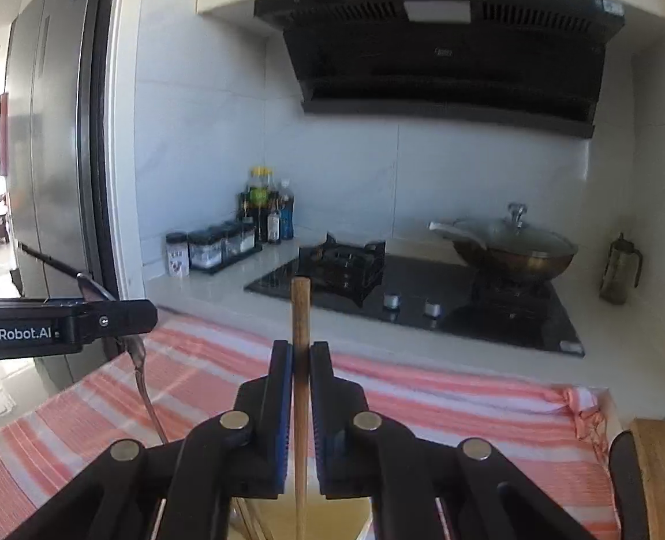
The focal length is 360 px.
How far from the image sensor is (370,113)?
1055 mm

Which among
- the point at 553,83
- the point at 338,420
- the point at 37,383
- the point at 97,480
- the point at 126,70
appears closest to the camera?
the point at 97,480

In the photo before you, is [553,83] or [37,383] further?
[37,383]

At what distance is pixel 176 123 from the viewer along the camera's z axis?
808 millimetres

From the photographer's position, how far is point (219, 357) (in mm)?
628

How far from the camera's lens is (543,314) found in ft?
2.288

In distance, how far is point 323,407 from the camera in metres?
0.091

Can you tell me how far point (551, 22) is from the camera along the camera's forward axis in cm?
54.5

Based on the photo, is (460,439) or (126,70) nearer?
(460,439)

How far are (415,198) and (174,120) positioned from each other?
750 millimetres

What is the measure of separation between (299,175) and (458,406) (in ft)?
3.071

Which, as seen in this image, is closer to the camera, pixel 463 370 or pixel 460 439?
pixel 460 439

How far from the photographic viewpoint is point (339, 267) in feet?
2.886

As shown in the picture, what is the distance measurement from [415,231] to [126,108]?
0.907 metres

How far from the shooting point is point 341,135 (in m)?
1.111

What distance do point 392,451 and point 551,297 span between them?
93.0cm

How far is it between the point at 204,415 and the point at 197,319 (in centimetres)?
28.8

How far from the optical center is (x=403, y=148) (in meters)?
1.054

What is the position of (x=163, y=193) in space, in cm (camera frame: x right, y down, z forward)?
(-43.1, -19.5, 81.8)

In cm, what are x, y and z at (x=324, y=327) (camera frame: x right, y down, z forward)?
(-1.5, 11.0, 66.4)

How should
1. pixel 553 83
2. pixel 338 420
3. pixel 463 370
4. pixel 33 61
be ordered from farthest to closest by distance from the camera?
pixel 33 61, pixel 553 83, pixel 463 370, pixel 338 420

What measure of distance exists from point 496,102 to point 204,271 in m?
0.922

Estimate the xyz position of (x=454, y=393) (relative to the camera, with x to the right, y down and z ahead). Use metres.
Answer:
(0.203, 0.202, 0.534)
